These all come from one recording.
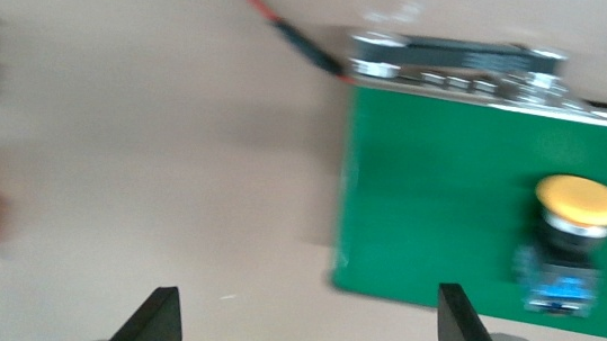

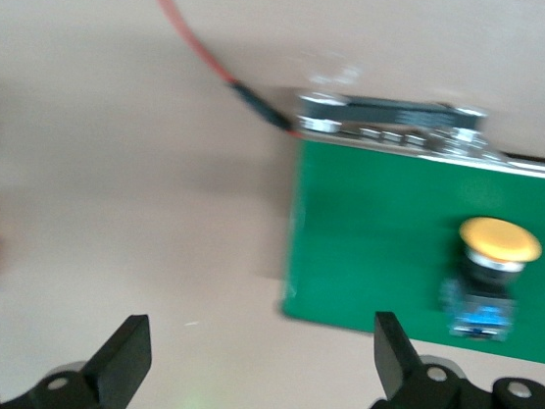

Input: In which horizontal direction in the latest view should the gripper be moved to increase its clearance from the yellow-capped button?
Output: left
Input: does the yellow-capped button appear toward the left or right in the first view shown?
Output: right
